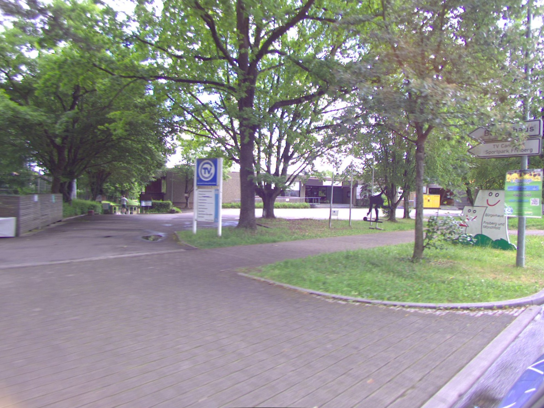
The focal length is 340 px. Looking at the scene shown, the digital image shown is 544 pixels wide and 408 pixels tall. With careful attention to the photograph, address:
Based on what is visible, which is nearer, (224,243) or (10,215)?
(224,243)

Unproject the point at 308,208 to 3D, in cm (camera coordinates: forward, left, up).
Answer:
(4038, -436, -54)

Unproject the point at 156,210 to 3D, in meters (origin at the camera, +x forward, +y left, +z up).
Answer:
(32.98, 11.30, -0.57)

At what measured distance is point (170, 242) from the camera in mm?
11397

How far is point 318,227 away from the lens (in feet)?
58.4

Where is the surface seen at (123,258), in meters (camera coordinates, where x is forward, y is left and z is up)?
(8.20, 3.61, -1.28)

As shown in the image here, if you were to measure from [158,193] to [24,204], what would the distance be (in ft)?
103

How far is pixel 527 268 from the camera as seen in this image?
22.7 feet

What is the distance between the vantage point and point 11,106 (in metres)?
16.1

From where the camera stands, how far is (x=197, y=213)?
13.1 metres

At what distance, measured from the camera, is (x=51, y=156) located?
25327 millimetres

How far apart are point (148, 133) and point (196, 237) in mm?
16522

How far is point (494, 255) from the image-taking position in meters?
8.56

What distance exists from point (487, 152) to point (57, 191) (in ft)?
78.1

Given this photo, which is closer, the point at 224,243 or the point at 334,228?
the point at 224,243

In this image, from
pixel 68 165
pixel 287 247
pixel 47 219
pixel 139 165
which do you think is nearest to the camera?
pixel 287 247

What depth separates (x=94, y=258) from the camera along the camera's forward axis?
327 inches

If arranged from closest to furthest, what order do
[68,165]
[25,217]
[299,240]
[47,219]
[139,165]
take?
[299,240] < [25,217] < [47,219] < [68,165] < [139,165]

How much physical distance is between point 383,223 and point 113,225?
16.7 m

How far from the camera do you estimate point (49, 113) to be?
21.4 metres

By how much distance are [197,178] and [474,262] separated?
9.39 meters

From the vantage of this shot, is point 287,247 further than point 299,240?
No

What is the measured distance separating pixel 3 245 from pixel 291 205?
112 feet
